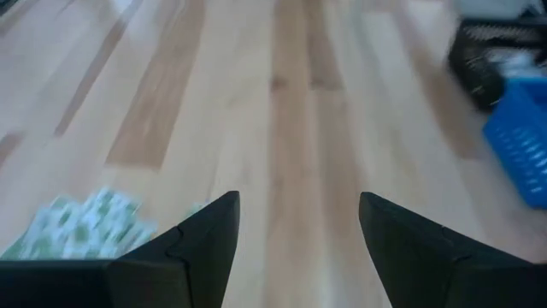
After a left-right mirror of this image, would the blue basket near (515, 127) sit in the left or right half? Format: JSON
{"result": "left"}

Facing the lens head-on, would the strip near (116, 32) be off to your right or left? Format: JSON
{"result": "right"}

